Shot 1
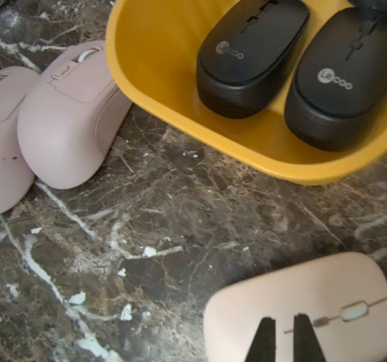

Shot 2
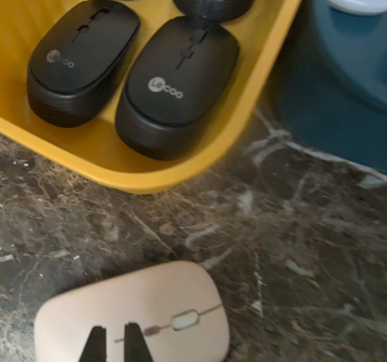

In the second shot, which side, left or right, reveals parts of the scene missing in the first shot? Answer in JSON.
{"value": "right"}
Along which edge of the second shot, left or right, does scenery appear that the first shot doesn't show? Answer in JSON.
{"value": "right"}
